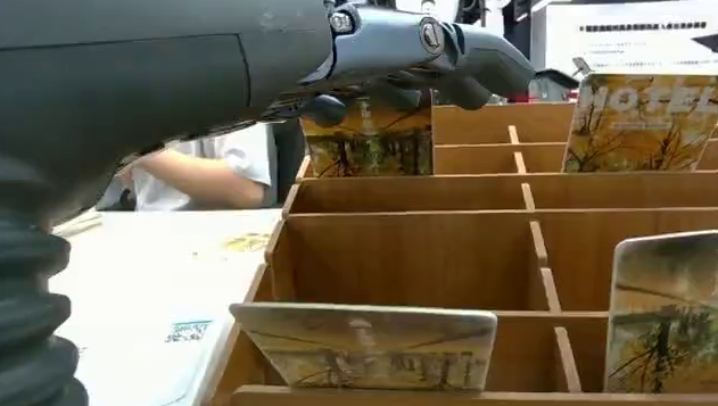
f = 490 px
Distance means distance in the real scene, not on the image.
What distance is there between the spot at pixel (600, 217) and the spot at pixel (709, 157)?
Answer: roughly 7.9 centimetres
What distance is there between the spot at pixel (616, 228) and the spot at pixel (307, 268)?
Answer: roughly 12.4 centimetres
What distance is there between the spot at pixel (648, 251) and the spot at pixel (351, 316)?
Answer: roughly 7.5 centimetres
